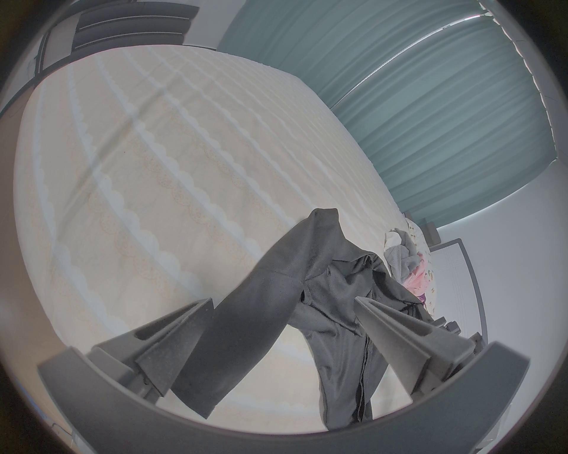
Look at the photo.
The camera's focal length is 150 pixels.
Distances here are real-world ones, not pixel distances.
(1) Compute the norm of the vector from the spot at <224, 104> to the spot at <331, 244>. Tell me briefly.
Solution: The distance is about 34cm.
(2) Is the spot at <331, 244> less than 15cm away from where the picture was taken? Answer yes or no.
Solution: no
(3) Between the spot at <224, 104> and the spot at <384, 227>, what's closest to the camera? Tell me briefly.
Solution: Looks like the spot at <224, 104>.
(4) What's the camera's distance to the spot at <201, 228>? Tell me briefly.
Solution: The depth is 15cm.
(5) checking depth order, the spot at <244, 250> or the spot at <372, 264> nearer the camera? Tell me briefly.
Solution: The spot at <244, 250> is closest.
